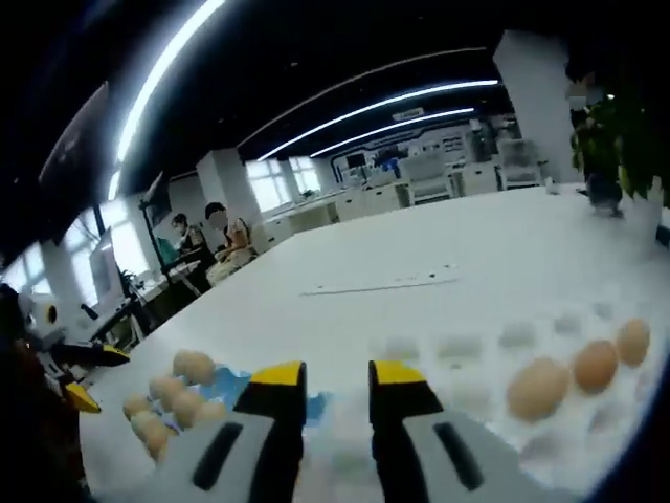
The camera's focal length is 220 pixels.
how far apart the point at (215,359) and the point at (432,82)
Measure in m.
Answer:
5.115 m.
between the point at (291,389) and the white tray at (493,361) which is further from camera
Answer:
The white tray at (493,361).
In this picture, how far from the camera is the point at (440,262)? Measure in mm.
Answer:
340 mm.
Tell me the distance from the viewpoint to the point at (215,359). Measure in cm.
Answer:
27.4 cm.
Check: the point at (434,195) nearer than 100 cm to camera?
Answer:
No.
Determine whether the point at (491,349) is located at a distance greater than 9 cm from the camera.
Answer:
Yes.
